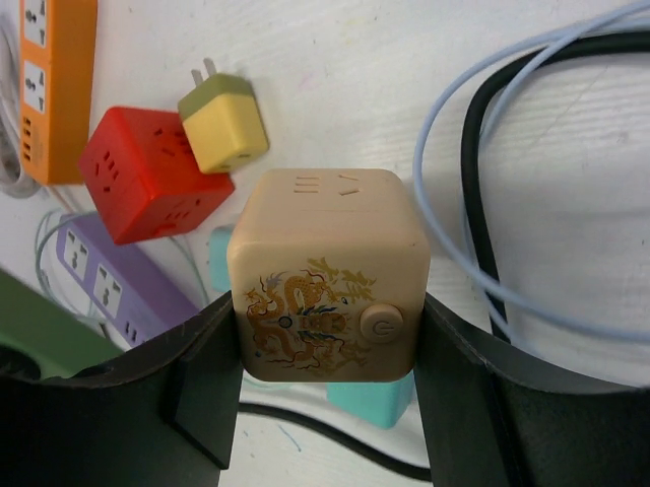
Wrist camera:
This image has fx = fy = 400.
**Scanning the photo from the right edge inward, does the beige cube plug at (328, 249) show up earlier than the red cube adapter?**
yes

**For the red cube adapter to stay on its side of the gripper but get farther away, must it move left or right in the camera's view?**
left

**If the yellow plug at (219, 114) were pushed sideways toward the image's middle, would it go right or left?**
right

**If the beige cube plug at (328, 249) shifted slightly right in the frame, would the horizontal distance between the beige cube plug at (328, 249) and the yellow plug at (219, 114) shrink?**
no

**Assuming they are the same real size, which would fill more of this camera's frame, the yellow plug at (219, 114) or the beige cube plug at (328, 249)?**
the beige cube plug

